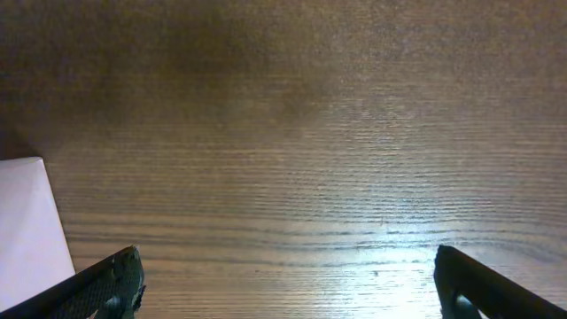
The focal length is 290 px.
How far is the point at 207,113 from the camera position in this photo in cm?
15.2

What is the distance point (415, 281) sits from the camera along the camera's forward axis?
0.17m

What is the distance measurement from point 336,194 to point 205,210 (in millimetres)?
74

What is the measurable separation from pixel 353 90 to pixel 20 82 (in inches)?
6.77

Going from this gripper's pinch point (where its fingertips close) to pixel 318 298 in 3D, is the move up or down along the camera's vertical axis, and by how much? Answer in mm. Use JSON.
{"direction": "down", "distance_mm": 50}

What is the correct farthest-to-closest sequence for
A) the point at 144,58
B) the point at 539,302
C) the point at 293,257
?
1. the point at 293,257
2. the point at 144,58
3. the point at 539,302

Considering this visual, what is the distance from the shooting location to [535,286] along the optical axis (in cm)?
17.6

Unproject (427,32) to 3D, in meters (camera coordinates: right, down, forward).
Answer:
(0.075, -0.065, 0.147)

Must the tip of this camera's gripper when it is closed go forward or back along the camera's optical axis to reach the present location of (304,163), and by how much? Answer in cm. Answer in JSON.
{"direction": "forward", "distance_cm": 6.3}

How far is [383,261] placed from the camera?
0.17 meters

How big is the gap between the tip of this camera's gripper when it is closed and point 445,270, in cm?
5.1

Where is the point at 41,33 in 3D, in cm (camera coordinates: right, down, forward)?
(-12.0, -6.3, 14.2)

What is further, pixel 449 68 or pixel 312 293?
pixel 312 293

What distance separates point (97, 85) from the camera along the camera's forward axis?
0.484 feet

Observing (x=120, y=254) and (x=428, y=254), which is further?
(x=428, y=254)

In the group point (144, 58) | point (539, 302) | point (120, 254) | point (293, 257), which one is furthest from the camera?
point (293, 257)

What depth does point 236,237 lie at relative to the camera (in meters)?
0.17

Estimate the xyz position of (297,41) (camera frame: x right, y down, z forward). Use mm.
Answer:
(8, -60, 146)

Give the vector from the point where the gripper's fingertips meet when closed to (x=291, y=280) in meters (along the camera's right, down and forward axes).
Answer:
(0.006, 0.038, 0.076)

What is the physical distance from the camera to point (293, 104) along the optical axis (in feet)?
0.50

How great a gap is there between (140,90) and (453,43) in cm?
16.4

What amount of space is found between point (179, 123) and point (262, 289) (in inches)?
4.24

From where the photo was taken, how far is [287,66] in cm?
14.8

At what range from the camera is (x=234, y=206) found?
0.531 feet

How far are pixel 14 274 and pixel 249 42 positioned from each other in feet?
0.51

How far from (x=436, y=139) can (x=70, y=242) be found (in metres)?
0.21

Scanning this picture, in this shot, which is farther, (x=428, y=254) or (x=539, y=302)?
(x=428, y=254)
